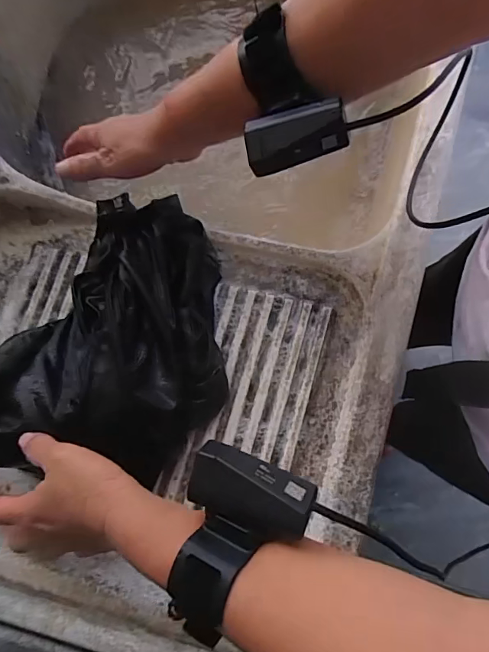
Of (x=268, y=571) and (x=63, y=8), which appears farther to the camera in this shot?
(x=63, y=8)

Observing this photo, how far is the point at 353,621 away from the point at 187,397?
236 millimetres

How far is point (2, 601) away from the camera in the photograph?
354mm

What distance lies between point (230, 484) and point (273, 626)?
7.2cm

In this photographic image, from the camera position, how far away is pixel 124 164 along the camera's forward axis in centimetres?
38.8

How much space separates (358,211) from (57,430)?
17.24 inches

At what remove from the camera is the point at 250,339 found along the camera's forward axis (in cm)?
43.9

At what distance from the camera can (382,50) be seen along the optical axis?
0.286 m

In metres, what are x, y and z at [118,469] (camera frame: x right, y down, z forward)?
(-0.084, 0.098, 0.303)

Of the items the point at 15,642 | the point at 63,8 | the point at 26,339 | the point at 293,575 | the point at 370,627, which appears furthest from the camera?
the point at 63,8

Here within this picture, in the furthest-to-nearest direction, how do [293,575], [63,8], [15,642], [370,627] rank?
1. [63,8]
2. [15,642]
3. [293,575]
4. [370,627]

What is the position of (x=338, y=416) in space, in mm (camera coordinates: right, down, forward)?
(86, 83, 401)

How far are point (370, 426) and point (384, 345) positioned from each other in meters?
0.073

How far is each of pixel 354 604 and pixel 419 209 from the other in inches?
13.77

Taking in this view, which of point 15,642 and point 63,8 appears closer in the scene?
point 15,642

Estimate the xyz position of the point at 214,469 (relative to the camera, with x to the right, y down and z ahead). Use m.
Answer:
(-0.016, 0.081, 0.247)

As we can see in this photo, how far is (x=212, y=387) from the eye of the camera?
412 mm

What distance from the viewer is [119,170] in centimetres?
39.3

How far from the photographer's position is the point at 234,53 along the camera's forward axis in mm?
326

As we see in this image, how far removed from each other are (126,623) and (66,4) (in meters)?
0.759

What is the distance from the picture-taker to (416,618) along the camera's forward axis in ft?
0.640

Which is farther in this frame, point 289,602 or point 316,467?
point 316,467

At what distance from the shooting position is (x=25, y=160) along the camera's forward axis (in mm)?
595
